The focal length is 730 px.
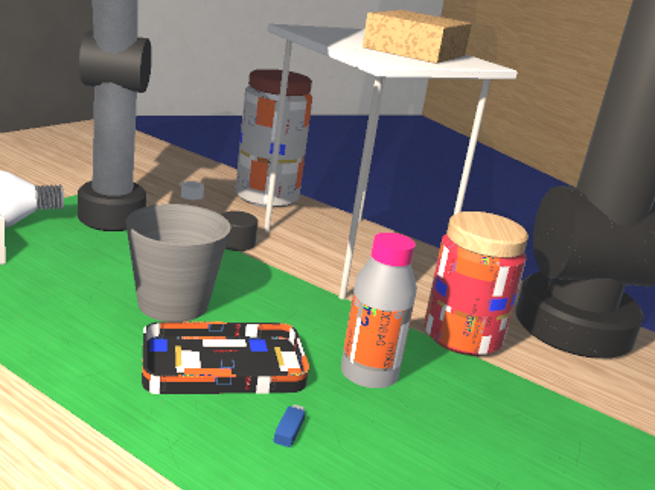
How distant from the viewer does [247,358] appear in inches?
21.82

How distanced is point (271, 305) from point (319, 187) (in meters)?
2.268

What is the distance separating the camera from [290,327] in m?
0.582

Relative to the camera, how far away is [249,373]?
1.761ft

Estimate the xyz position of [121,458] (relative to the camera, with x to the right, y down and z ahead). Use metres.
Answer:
(-0.125, 0.130, 0.444)

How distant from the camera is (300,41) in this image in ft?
2.152

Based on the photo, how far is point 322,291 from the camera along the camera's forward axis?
677 millimetres

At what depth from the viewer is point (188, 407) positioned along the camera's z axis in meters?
0.496

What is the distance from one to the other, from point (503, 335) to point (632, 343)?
12.6 centimetres

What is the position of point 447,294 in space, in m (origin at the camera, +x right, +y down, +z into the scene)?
(0.097, 0.040, 0.595)

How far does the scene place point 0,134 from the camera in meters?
0.954

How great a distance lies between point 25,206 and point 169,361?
262mm

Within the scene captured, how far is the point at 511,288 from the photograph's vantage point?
1.922ft

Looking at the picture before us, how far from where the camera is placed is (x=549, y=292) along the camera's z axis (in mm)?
662

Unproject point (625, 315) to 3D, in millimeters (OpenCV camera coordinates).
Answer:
(259, 61, 642)

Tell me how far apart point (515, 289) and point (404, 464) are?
18.9 centimetres
